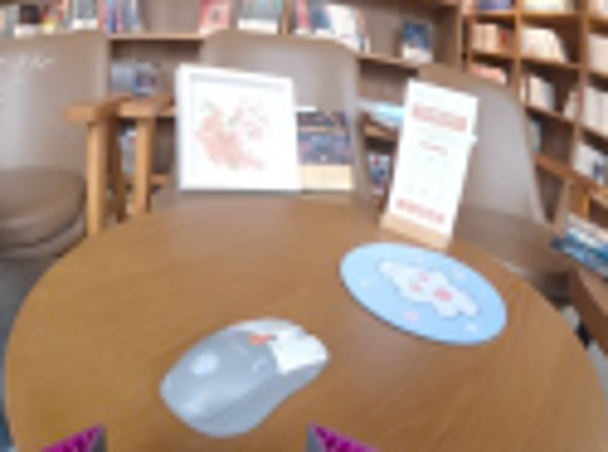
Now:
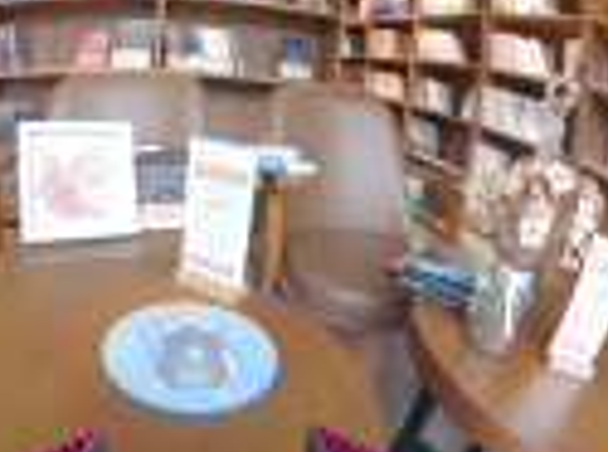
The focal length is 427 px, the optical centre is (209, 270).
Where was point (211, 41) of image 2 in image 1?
[338, 18]
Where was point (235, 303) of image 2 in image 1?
[446, 250]
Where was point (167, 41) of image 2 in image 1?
[296, 14]
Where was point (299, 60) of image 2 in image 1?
[420, 45]
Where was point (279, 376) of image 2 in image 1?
[509, 318]
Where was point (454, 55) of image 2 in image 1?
[556, 55]
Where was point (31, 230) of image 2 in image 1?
[190, 177]
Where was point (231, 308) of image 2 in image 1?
[445, 254]
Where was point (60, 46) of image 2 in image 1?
[182, 12]
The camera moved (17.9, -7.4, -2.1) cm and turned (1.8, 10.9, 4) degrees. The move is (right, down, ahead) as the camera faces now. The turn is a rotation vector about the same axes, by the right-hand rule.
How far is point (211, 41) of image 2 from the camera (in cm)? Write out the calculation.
In image 1: (338, 18)
Lens distortion: too large to triangulate
Depth ≈ 178.0 cm
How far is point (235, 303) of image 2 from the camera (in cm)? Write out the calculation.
In image 1: (446, 250)
Lens distortion: too large to triangulate
Depth ≈ 59.5 cm
